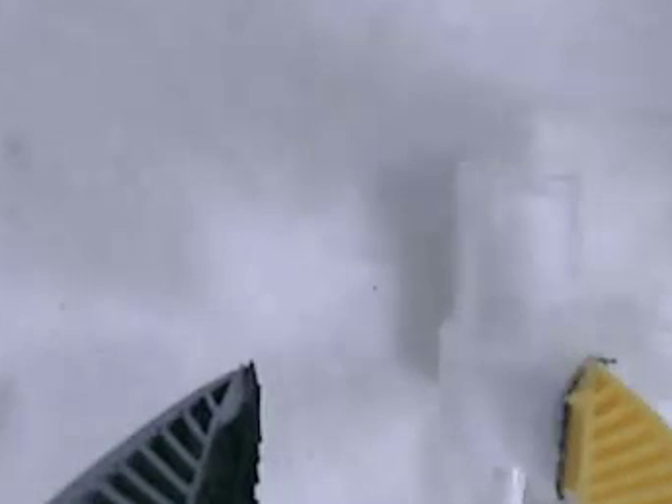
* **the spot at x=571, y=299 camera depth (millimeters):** 146
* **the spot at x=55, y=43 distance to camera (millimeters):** 126
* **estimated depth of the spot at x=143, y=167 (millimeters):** 133
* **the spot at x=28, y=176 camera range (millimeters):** 131
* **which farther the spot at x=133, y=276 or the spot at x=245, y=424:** spot at x=133, y=276
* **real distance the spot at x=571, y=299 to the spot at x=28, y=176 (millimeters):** 88
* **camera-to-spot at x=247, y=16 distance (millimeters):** 129
